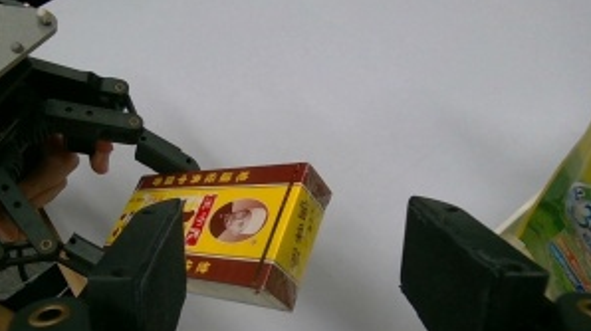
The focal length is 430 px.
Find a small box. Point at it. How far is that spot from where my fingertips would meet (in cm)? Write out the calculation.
Where the fingertips would meet: at (291, 223), depth ≈ 11.2 cm
Small box: at (252, 211), depth ≈ 18.7 cm
Ahead = object depth − fingertip depth = 18.7 − 11.2 = 7.5 cm
Right of the fingertips ≈ -1.1 cm
Down from the fingertips ≈ -0.1 cm
Distance = √(ahead² + right² + down²) = √(7.5² + (-1.1)² + (-0.1)²) = 7.6 cm
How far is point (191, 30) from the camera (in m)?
0.46
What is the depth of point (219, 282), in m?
0.18
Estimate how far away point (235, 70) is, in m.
0.41
